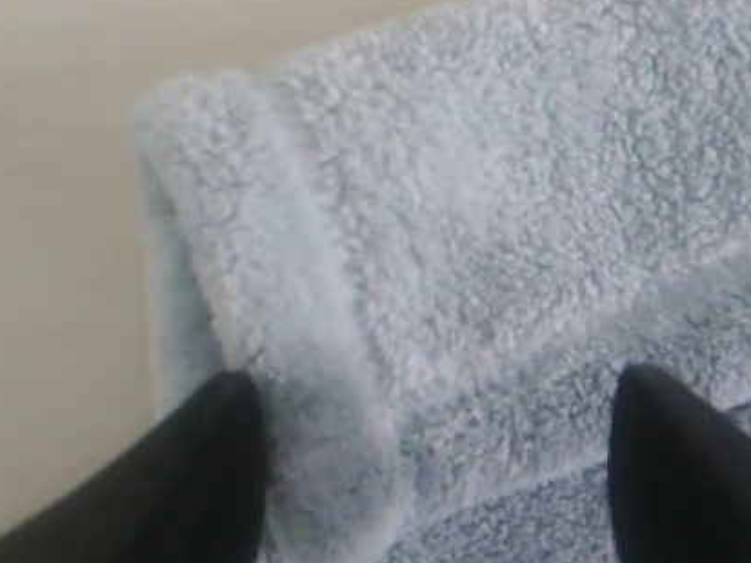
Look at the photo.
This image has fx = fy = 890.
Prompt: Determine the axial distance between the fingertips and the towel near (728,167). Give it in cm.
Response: 4.2

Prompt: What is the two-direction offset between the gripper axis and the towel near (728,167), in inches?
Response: right: 1.8 and up: 1.2

